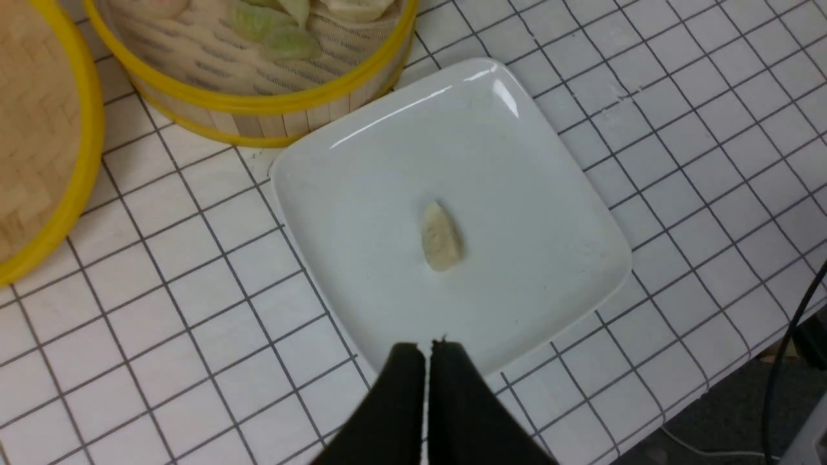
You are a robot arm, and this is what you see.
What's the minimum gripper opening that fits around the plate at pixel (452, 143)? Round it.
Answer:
Approx. 24 cm
